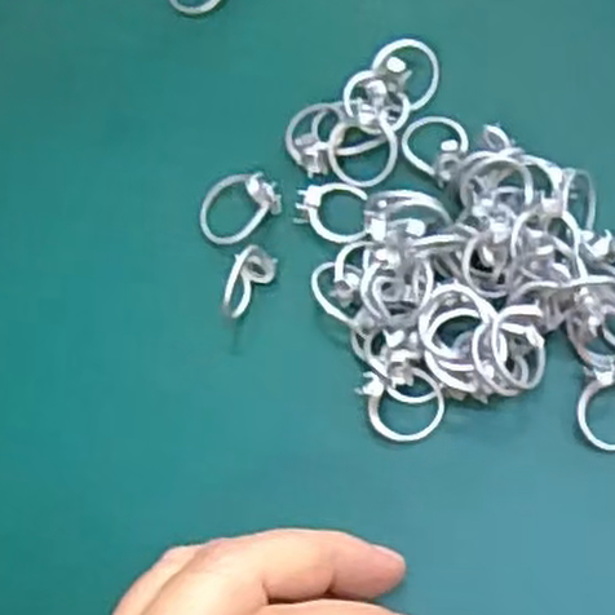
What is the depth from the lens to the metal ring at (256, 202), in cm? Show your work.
Edge pixels: (199, 208), (281, 208)
Physical size across the view ≈ 2.4 cm
Size in pixels = 281 - 199 = 82 px
Focal length ≈ 980 px
Distance = focal length · physical size / size in pixels = 980 · 2.4 / 82 = 28.7 cm
